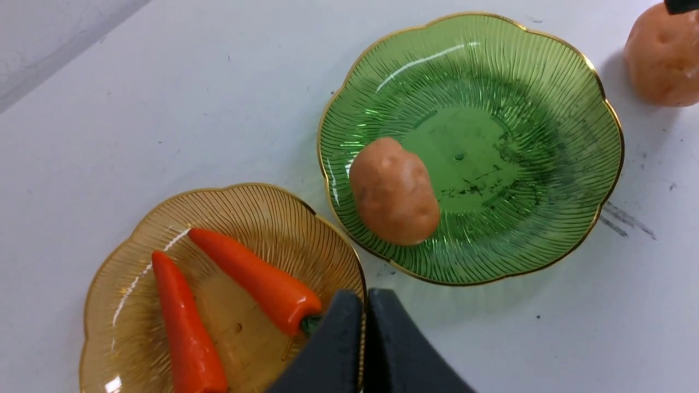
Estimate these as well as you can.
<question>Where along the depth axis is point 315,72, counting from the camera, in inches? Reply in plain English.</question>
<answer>The depth is 20.1 inches.</answer>
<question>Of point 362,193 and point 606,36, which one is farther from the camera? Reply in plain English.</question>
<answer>point 606,36</answer>
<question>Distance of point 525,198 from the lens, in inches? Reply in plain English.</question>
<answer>Point 525,198 sits about 17.1 inches away.</answer>
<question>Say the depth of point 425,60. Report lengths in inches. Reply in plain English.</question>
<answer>The depth is 18.4 inches.</answer>
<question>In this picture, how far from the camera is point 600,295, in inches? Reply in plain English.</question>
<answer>Looks like 15.8 inches.</answer>
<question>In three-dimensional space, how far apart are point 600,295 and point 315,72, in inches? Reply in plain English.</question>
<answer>roughly 13.2 inches</answer>
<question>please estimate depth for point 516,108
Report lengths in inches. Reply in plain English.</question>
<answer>That's 18.1 inches.</answer>
